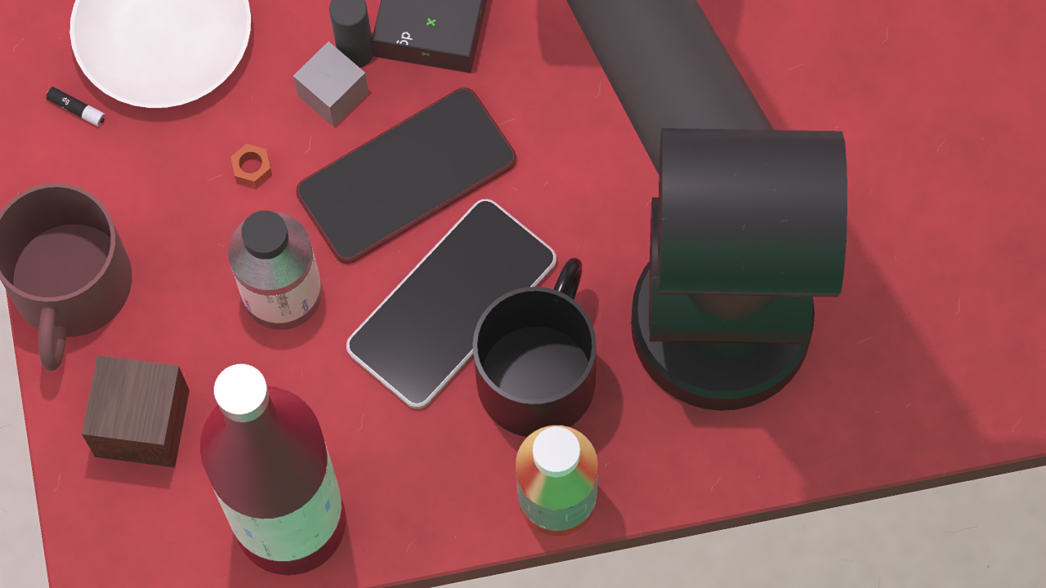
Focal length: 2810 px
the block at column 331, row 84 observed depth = 6.5ft
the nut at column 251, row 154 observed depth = 6.5ft
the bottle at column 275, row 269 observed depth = 6.1ft
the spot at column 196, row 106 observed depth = 6.6ft
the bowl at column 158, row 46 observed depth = 6.6ft
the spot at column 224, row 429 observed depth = 5.5ft
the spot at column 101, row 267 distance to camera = 6.5ft
